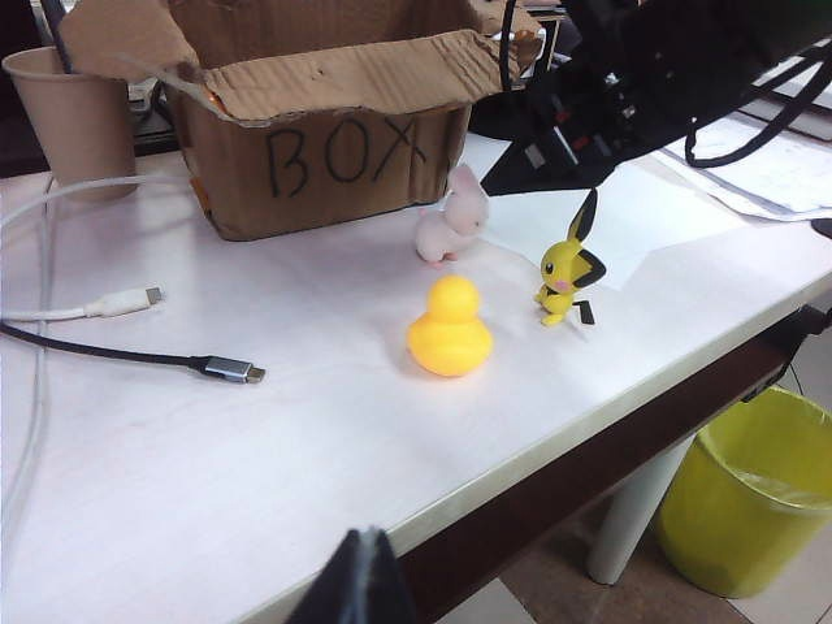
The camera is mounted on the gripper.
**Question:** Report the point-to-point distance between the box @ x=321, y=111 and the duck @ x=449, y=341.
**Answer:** ~13.0 centimetres

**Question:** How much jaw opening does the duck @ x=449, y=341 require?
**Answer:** Maybe 3.8 centimetres.

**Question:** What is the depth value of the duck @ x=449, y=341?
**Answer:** It's 29.6 centimetres away.

